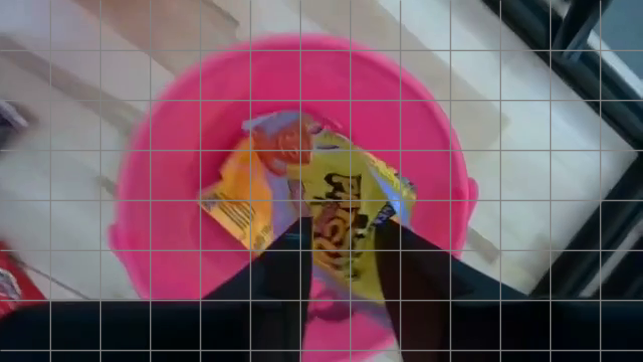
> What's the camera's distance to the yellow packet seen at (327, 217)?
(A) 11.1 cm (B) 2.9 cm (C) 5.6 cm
A
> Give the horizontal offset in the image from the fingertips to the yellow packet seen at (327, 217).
0.8 cm left
